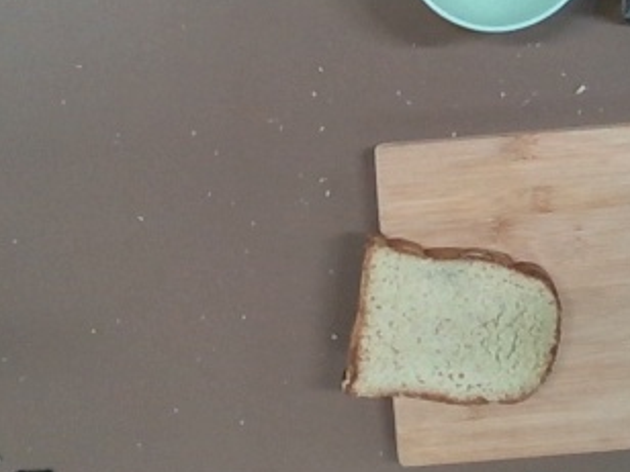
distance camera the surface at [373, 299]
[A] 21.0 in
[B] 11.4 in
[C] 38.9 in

[A] 21.0 in

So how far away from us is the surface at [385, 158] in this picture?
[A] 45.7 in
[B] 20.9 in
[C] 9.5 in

[B] 20.9 in

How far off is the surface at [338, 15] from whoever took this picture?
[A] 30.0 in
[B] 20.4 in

[B] 20.4 in

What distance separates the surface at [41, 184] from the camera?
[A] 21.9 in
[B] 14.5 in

[A] 21.9 in

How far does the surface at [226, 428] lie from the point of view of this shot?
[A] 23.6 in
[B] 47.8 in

[A] 23.6 in

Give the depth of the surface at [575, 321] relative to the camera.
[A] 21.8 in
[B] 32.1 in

[A] 21.8 in

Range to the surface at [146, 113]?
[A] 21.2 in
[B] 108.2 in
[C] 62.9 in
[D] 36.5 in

[A] 21.2 in

